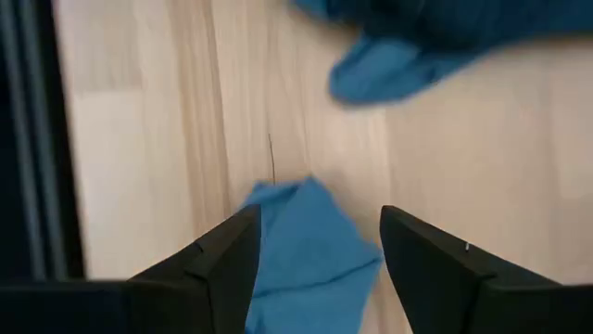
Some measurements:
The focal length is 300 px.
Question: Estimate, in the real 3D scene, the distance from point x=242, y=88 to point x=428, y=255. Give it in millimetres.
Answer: 142

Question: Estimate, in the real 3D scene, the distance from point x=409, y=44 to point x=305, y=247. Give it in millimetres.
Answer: 126

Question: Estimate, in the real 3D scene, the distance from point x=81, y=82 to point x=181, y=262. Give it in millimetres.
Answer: 180

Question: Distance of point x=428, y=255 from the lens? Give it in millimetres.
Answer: 75

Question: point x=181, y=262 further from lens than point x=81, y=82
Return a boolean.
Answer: false

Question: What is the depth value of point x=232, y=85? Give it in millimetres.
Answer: 180

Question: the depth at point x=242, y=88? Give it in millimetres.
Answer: 179

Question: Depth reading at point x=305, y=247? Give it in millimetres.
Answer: 166

